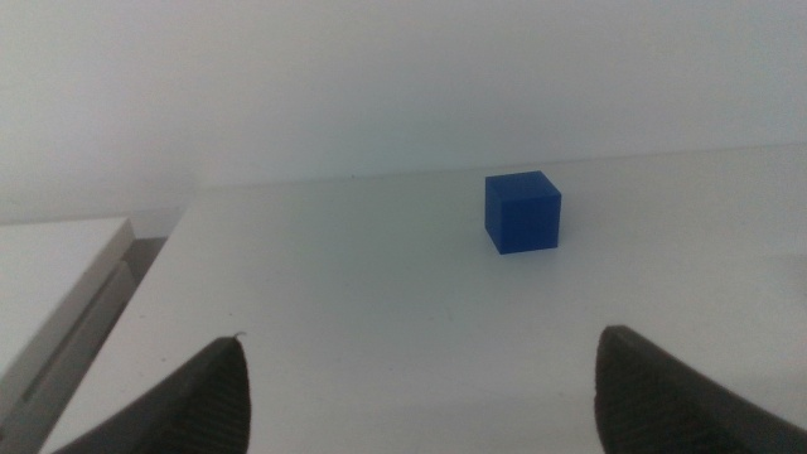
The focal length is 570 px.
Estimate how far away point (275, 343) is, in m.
0.392
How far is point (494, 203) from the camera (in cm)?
46.9
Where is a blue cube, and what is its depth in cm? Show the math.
Pixel: (522, 196)
Edge pixels: (523, 173), (523, 251)
Apparent span = 251 - 173 = 78 px
Real span ~ 6.7 cm
Distance from the camera = focal length * real span / apparent span = 570 * 6.7 / 78 = 49.0 cm
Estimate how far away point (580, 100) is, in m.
0.601
